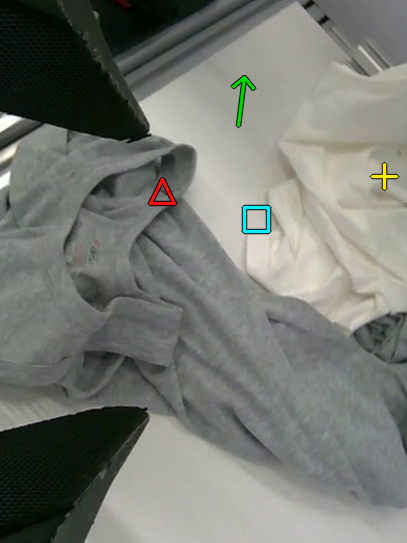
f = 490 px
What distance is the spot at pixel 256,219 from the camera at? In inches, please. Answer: 18.8
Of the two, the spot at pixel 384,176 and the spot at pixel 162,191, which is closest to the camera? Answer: spot at pixel 162,191
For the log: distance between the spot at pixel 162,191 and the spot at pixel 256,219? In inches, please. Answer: 4.2
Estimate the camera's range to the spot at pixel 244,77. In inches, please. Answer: 21.4
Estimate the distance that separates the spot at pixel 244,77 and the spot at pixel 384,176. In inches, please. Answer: 7.5
